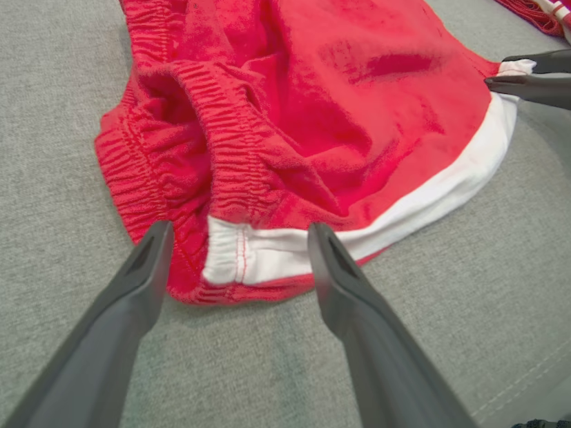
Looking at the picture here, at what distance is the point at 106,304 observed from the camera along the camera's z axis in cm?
6.8

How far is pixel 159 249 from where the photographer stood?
0.280 ft

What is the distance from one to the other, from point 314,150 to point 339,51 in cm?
5.2

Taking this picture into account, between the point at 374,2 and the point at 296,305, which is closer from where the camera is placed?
the point at 296,305

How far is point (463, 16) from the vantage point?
1.138 feet

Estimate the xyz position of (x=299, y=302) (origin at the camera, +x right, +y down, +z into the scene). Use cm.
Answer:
(0.6, 3.5, 13.8)

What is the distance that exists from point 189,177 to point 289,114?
6.0 centimetres

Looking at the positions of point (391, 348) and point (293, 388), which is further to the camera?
point (293, 388)

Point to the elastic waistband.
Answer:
(227,148)

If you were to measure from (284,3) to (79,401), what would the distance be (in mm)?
190

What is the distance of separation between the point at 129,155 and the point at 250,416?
0.10 meters

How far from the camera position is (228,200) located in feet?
0.34

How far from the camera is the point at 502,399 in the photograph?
155mm

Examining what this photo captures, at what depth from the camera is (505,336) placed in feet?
0.55

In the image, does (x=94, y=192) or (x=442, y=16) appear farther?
(x=442, y=16)

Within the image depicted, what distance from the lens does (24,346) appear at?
96 millimetres

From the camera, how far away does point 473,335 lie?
0.16 m

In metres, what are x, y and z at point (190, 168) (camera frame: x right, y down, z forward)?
(-0.036, -0.018, 0.124)
